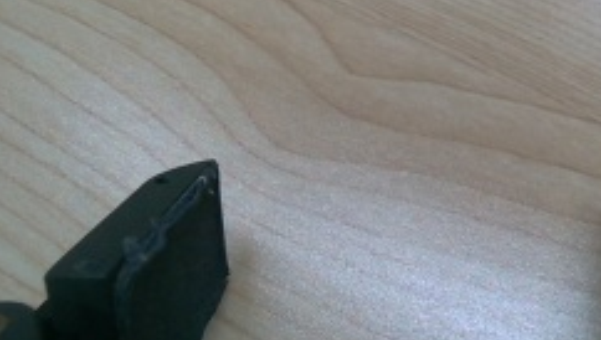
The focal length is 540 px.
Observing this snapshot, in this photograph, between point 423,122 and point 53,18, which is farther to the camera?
point 53,18

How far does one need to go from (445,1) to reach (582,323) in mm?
83

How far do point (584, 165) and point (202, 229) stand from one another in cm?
7.8

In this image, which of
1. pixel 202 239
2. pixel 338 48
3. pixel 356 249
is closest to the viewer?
pixel 202 239

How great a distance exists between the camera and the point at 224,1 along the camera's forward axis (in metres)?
0.14

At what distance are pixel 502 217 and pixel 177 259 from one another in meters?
0.06

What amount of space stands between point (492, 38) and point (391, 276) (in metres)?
0.06

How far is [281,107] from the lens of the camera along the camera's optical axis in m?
0.12

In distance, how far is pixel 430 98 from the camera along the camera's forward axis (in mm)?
120

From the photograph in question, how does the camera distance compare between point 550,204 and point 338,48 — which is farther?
point 338,48

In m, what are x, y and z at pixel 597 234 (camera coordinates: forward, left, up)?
(0.099, -0.059, -0.013)

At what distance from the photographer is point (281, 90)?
126 millimetres

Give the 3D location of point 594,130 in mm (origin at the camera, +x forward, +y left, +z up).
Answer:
(110, -64, 9)

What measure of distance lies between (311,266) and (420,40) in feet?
0.20

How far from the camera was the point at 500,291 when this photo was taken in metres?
0.10

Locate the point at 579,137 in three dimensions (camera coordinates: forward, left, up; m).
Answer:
(0.110, -0.061, 0.007)

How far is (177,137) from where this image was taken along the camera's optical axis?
0.12 metres

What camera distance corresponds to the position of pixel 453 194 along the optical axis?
0.11 m

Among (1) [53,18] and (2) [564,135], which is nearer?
(2) [564,135]

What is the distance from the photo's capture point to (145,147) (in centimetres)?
12.4

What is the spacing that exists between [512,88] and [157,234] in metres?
0.09

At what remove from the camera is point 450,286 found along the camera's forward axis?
0.326 feet

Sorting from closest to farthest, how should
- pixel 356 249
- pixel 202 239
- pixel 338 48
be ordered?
1. pixel 202 239
2. pixel 356 249
3. pixel 338 48
